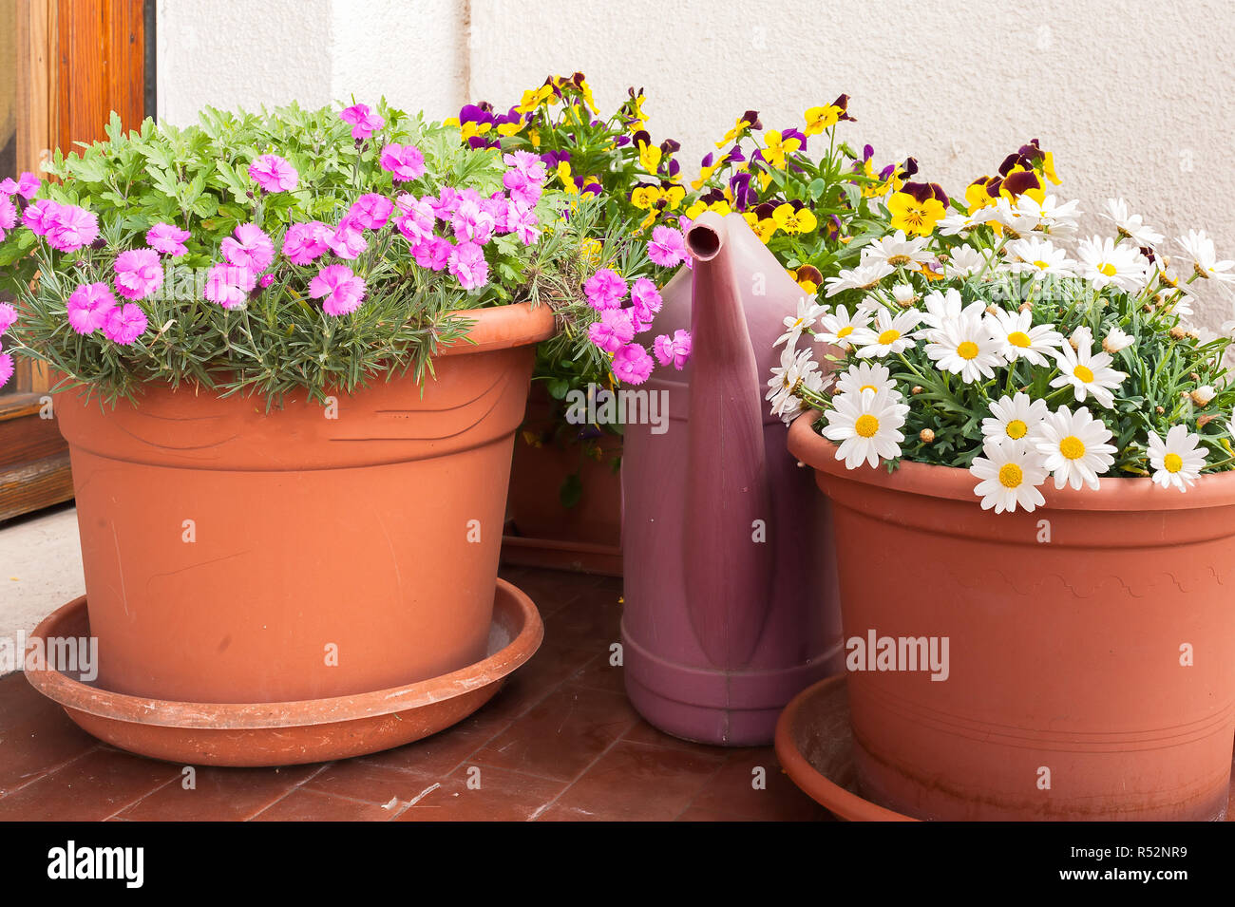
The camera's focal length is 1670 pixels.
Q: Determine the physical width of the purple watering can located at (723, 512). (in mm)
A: 131 mm or so.
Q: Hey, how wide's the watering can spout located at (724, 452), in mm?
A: About 44 mm.
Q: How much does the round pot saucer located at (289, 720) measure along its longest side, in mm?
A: around 313 mm
